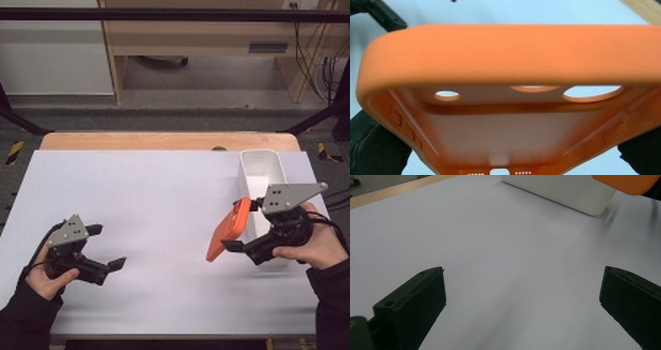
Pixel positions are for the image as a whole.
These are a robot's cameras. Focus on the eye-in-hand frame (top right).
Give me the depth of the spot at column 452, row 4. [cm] 47.9 centimeters
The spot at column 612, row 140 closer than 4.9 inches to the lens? Yes
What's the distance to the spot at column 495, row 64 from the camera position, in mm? 45 millimeters
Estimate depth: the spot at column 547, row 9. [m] 0.489 meters
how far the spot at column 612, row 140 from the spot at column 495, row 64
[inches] 2.4 inches
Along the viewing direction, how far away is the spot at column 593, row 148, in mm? 102 millimeters
